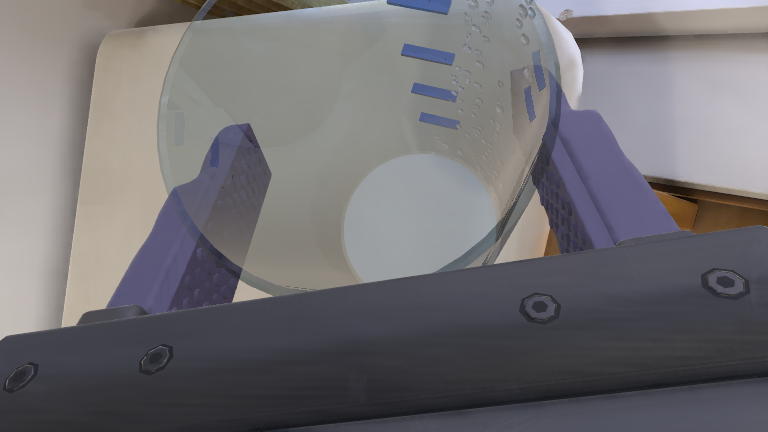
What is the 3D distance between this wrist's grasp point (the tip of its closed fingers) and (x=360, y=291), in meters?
0.091

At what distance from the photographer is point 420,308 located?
63 millimetres

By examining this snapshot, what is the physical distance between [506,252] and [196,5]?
2.292ft

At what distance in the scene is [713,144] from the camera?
0.609 metres

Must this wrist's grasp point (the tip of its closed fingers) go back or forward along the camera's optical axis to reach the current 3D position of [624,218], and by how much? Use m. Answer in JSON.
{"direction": "back", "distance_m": 0.066}

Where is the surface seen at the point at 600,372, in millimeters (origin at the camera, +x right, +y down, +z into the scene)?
(23, 16, 52)

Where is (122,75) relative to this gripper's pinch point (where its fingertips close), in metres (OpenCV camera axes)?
(-0.331, -0.151, 0.477)

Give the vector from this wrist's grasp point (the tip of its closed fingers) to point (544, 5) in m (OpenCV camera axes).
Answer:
(0.221, -0.261, 0.529)

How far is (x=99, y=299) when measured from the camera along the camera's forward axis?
2.100ft

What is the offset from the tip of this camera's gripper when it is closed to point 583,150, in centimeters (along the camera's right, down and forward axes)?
(4.2, 1.4, -4.8)

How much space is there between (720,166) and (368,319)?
0.683 meters

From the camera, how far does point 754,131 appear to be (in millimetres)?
582

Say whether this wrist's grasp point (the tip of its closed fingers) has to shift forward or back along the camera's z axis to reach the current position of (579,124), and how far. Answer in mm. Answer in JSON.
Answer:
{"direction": "back", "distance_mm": 41}

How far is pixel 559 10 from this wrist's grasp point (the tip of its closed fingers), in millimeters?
617

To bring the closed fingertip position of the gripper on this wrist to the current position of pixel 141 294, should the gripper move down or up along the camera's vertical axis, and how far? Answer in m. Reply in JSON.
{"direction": "down", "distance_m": 0.043}

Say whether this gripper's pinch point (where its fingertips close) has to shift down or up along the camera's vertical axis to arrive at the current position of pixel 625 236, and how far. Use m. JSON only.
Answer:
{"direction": "down", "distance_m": 0.031}

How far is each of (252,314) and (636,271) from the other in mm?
50

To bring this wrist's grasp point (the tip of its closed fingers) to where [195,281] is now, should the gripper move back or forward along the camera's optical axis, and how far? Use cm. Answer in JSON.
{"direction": "back", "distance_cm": 4.6}

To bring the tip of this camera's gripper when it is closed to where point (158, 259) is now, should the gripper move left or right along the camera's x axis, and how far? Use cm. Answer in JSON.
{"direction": "left", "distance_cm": 4.7}

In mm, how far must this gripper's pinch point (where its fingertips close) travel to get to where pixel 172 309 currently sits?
82
